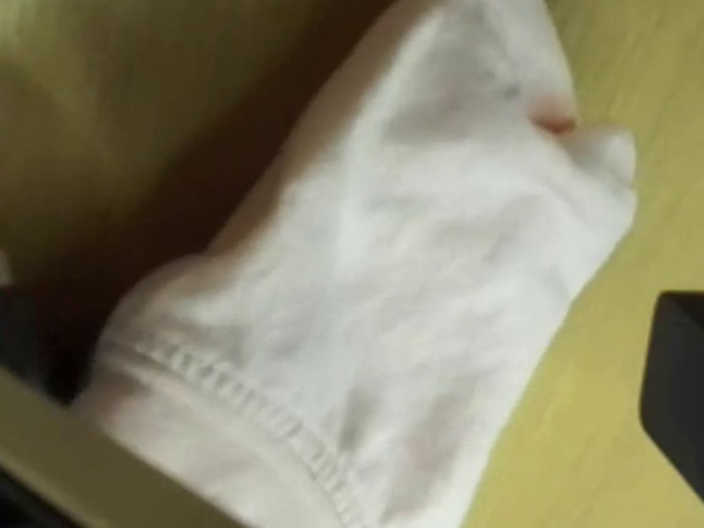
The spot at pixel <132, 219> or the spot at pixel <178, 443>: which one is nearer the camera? spot at pixel <178, 443>
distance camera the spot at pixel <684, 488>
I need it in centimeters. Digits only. 43.2
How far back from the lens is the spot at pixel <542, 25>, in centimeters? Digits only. 21.0
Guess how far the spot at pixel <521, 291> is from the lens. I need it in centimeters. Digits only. 21.5
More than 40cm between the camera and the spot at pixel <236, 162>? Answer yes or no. No.
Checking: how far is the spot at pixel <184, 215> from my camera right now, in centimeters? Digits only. 22.4
